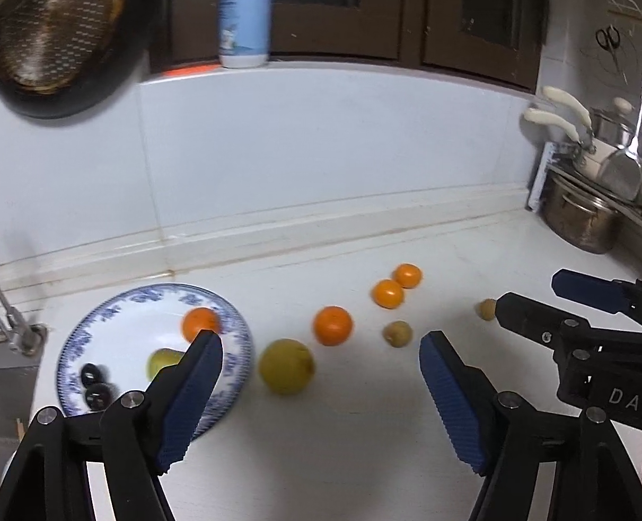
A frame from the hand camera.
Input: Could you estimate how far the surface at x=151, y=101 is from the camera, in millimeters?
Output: 289 millimeters.
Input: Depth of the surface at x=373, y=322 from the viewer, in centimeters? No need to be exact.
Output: 35 centimeters.
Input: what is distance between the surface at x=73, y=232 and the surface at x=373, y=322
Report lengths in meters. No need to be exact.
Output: 0.39 meters.
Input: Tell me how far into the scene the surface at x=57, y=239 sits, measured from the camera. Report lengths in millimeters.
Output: 323 millimeters.
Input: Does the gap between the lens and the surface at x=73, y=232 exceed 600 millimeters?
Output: No.
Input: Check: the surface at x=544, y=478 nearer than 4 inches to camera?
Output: No.
